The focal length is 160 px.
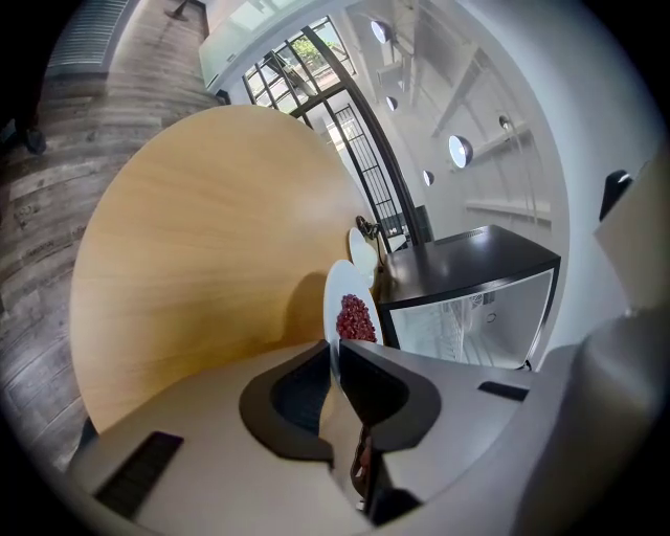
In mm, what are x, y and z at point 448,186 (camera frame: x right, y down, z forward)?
(3451, -2271, 3807)

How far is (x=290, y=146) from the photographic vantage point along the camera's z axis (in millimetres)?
222

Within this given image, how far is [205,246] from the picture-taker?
0.092 meters

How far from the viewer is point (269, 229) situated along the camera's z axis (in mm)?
150

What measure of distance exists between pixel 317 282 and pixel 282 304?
68 mm

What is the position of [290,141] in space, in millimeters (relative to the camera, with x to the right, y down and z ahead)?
(-70, -207, 227)

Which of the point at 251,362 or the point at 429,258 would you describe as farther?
the point at 429,258

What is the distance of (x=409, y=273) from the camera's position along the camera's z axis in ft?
1.395

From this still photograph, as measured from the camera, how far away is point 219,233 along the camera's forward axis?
10.3cm

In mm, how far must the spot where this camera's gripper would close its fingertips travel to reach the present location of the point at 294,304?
68

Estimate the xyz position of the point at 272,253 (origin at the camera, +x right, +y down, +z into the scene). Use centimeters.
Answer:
(-5.7, -0.9, 14.8)

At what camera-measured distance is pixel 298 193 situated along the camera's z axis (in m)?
0.215

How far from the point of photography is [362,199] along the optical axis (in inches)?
25.46

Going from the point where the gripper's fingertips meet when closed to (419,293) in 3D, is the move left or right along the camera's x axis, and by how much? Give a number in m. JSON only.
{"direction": "right", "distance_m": 0.189}

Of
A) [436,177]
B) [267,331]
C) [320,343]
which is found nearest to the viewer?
[320,343]

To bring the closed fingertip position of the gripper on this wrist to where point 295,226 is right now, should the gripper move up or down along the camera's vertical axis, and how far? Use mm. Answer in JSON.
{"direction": "up", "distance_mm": 99}

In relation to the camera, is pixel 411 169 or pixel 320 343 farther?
pixel 411 169

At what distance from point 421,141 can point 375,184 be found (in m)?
2.043

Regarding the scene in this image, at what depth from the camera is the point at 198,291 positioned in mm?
82

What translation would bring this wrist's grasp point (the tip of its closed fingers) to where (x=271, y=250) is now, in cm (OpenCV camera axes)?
(-6.6, -6.6, 3.8)

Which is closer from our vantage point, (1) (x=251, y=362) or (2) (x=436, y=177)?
(1) (x=251, y=362)

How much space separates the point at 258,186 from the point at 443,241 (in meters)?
0.609

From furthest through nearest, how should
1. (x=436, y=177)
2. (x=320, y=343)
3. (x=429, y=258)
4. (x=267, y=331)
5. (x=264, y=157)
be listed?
(x=436, y=177)
(x=429, y=258)
(x=264, y=157)
(x=267, y=331)
(x=320, y=343)

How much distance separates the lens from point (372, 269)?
36.9 cm

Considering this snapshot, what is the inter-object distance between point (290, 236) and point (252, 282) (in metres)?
0.076

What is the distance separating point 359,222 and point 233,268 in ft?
1.328

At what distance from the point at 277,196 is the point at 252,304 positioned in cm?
12.5
